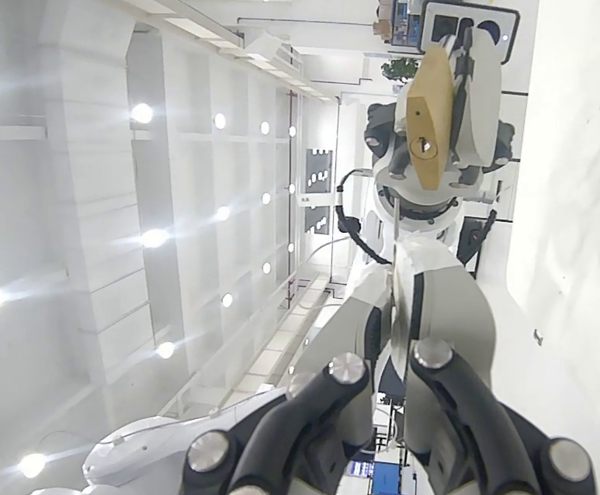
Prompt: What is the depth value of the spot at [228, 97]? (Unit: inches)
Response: 238.2 in

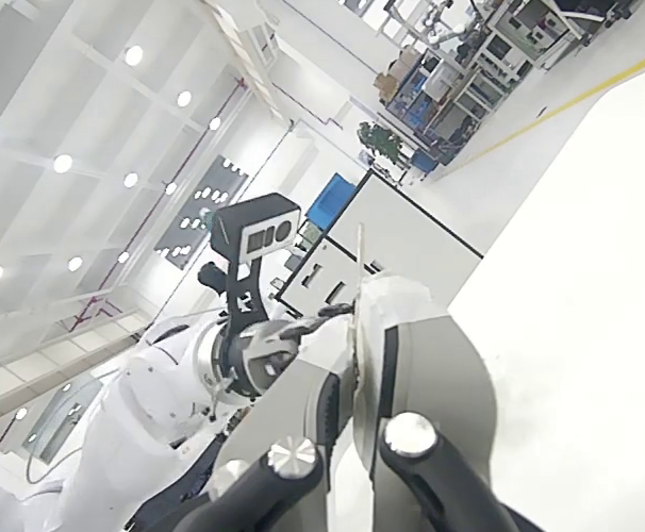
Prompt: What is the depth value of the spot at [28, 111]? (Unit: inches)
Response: 193.3 in

